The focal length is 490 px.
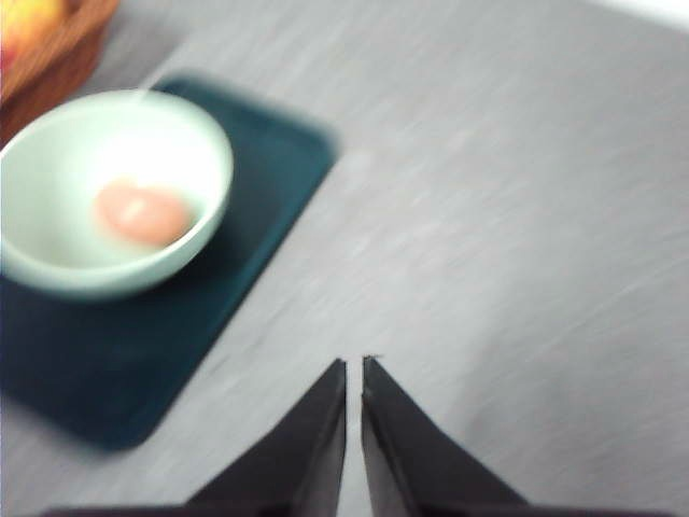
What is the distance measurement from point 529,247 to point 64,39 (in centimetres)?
36.6

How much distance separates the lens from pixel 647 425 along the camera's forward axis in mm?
298

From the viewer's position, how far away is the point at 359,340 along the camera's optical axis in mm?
313

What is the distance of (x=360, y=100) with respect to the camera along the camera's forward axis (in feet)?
1.41

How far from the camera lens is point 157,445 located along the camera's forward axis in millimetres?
271

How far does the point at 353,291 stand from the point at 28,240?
0.657 feet

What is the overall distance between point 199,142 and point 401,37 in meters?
0.26

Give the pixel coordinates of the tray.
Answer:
(257, 206)

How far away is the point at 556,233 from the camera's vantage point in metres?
0.37

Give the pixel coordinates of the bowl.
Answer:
[65, 269]

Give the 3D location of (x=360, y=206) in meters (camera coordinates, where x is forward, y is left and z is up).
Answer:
(0.369, -0.005, 0.039)

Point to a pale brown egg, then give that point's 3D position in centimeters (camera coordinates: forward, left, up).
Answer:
[142,212], at (30.7, 13.3, 2.8)

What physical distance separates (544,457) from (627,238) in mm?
185

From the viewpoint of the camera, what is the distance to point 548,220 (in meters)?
0.38

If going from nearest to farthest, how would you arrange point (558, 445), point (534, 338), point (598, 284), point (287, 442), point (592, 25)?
point (287, 442), point (558, 445), point (534, 338), point (598, 284), point (592, 25)

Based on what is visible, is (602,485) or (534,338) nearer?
(602,485)

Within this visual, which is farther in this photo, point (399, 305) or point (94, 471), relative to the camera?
point (399, 305)

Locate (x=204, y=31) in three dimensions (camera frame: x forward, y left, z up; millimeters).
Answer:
(463, 142, 213)

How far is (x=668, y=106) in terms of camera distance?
0.46 m

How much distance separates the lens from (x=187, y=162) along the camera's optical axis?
0.33m
